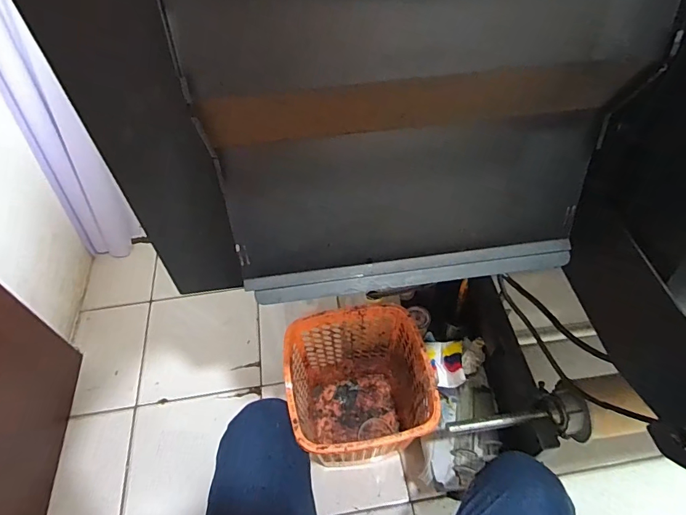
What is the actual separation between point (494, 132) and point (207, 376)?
0.945 m

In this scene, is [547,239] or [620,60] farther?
[547,239]

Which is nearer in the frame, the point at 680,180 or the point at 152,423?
the point at 680,180

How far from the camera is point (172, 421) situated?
1.014 m

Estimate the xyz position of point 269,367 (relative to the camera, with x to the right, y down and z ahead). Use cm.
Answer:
(-18.8, 28.1, 108.7)

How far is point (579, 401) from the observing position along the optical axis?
654mm

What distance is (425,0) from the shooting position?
0.288m

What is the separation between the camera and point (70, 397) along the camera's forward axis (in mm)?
1033

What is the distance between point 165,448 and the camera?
97.9 centimetres

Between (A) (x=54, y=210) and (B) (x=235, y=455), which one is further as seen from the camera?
(A) (x=54, y=210)

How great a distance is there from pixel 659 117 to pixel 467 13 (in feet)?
0.738

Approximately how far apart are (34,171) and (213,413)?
0.763m

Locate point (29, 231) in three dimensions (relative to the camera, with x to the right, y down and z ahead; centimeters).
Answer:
(-79.4, -6.6, 107.4)

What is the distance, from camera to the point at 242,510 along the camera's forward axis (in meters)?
0.620

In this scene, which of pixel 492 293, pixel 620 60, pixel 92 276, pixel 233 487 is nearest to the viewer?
pixel 620 60

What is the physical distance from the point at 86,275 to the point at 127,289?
0.139m

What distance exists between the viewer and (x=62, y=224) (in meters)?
1.201

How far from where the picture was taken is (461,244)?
0.457 meters

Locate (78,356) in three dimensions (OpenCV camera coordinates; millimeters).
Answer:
(-694, 261, 1114)

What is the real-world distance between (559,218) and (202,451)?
0.906 meters

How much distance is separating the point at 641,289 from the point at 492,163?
0.188m

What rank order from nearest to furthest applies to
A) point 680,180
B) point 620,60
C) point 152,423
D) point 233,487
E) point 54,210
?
point 620,60 < point 680,180 < point 233,487 < point 152,423 < point 54,210

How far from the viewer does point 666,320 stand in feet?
1.276
